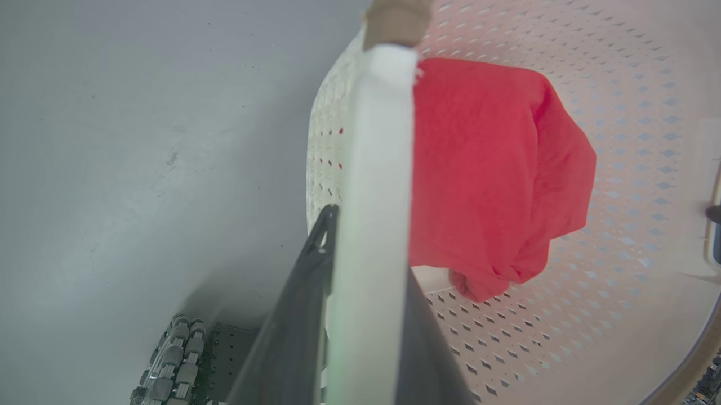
Depth estimate for the point at (x=72, y=216), please. Measure in cm. Just the number. 33.8
Where along the depth axis is the point at (x=72, y=59), counting from the camera (cm)? Just the number. 30.9
How far is the point at (x=236, y=287) from where the picture was taken (cm)? Just the number. 43.0
Determine the distance from the point at (x=236, y=287) to the point at (x=167, y=159). Measure in cm. Just the number. 21.3
I want to know how far the point at (x=93, y=40) is from the camera. Measure in cm. Just the number. 31.0
I want to know how far the point at (x=250, y=44) is from the camera. Measure in cm. Just the number. 36.0
How far is the point at (x=226, y=68) from me, looking through this camera (cm)? Just the number. 35.8
